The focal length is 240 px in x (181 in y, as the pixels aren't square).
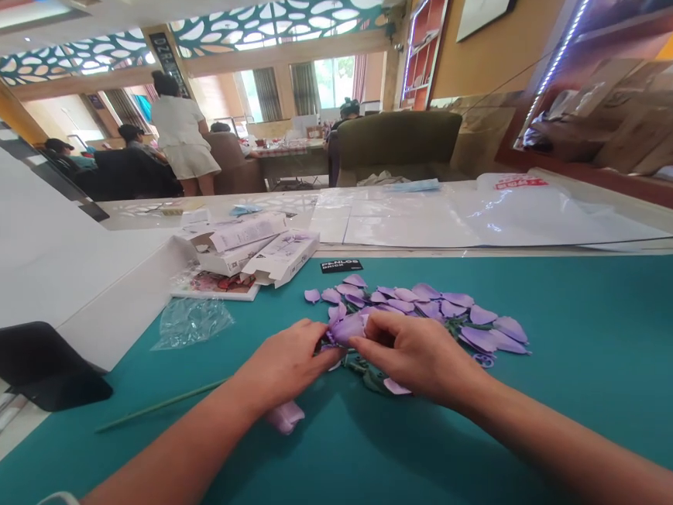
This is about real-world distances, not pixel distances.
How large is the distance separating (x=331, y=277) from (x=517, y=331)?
31.4 cm

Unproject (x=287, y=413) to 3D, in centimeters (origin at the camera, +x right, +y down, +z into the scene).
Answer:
(-4.8, 20.9, 22.6)

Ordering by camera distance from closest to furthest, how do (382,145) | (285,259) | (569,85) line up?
1. (285,259)
2. (569,85)
3. (382,145)

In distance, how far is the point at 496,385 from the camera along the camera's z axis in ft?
0.625

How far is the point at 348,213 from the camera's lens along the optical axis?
83.4 centimetres

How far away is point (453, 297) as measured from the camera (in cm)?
45.1

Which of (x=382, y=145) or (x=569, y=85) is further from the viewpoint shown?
(x=382, y=145)

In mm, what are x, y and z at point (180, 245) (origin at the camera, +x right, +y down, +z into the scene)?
(-342, -19, 498)

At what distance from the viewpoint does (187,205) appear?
1003 mm

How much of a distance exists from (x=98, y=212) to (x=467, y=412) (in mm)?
919

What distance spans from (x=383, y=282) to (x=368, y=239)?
0.203 m

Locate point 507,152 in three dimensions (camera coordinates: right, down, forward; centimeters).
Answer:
(83.5, -65.5, 134.1)

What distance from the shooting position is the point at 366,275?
1.698 feet

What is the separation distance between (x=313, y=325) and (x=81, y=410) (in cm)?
34.6

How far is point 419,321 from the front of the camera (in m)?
0.218

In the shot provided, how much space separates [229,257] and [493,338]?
1.561ft

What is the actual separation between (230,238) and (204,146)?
2293 mm

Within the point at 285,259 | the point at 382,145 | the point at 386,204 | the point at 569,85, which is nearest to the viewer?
the point at 285,259

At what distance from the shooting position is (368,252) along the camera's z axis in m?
0.602

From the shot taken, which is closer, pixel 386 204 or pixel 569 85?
pixel 386 204

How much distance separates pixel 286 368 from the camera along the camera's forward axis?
0.706 feet

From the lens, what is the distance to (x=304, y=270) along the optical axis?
0.549 meters
